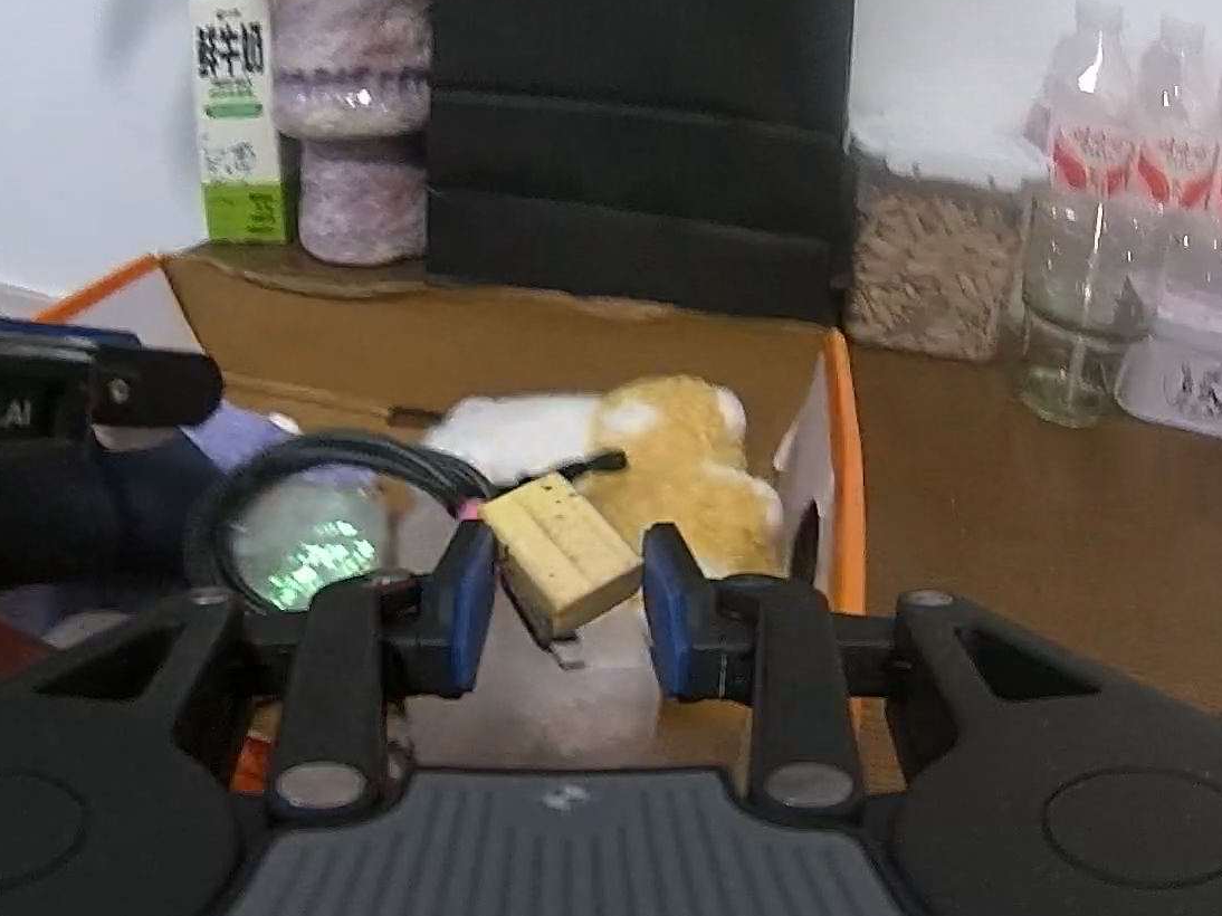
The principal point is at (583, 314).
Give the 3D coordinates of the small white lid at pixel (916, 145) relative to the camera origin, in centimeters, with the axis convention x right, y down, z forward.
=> [18.5, -10.7, 41.0]
